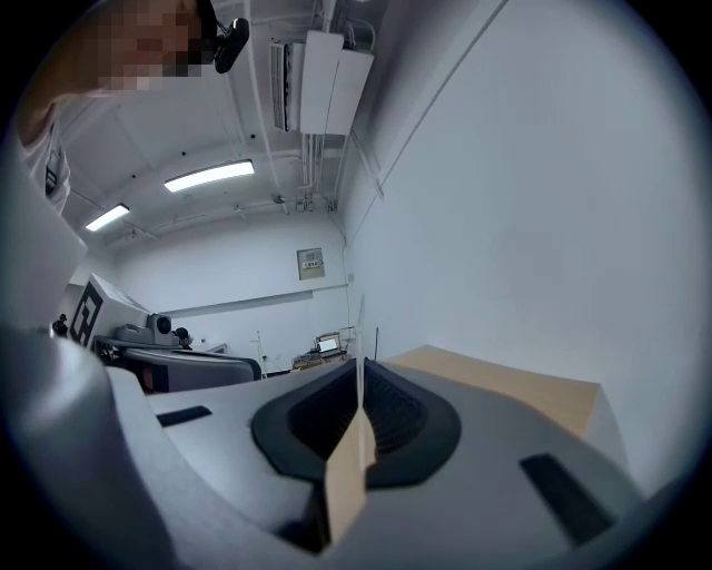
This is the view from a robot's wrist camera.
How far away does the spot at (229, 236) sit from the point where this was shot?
2540 mm.

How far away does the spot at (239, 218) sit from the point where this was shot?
2613 mm.

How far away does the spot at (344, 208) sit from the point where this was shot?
2643 mm.

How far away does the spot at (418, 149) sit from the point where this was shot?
830 mm.

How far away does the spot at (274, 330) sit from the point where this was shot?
2628 mm.

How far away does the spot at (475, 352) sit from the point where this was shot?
707 mm.

